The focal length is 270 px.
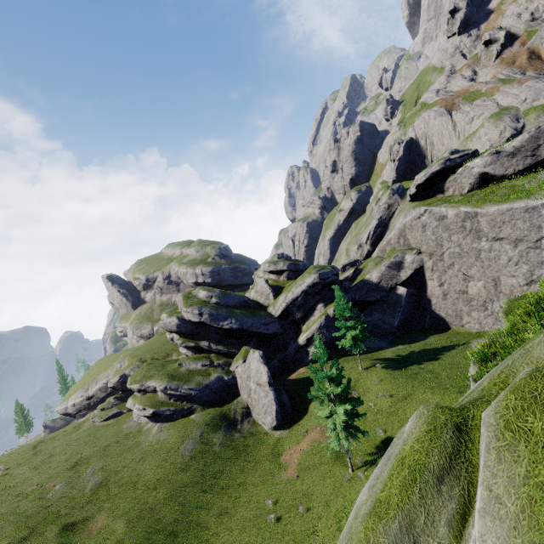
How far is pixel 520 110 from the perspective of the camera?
1785 inches

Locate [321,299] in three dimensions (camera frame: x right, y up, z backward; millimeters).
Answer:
(7267, -4037, -39750)

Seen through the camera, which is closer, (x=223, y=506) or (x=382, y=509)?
(x=382, y=509)

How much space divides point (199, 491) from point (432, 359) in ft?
91.3

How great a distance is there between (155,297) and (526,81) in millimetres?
87393

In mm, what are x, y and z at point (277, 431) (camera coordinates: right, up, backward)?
(627, -18073, -30844)

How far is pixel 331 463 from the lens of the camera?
23406 mm

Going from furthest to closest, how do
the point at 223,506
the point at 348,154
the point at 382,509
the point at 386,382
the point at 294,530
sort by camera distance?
the point at 348,154, the point at 386,382, the point at 223,506, the point at 294,530, the point at 382,509

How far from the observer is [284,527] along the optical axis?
64.6ft

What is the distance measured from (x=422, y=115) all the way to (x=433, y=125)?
5180 millimetres

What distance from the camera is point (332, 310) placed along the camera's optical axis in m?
37.6

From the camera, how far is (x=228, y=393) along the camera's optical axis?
37.5 meters

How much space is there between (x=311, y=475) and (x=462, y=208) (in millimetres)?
33642

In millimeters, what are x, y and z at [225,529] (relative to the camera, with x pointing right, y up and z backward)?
(-3619, -20154, -21250)

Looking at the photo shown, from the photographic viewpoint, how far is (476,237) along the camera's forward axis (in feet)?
106

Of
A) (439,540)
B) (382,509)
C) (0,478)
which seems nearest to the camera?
(439,540)

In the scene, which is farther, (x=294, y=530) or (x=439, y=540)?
(x=294, y=530)

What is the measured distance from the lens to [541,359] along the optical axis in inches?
175

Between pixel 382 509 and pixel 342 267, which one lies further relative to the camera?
pixel 342 267

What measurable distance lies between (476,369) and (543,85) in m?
59.0

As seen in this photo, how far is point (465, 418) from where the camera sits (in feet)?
14.0

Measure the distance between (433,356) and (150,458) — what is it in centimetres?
3370

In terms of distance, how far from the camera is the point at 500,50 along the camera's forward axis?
59469 millimetres
